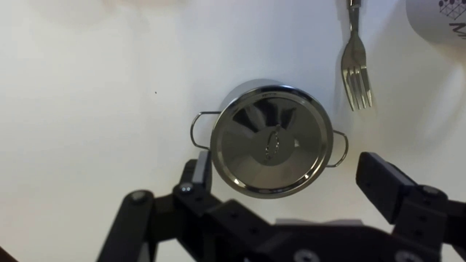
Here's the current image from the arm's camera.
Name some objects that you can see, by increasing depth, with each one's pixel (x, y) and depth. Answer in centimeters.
silver metal pot: [270, 139]; 21.8 cm
silver fork: [355, 75]; 26.1 cm

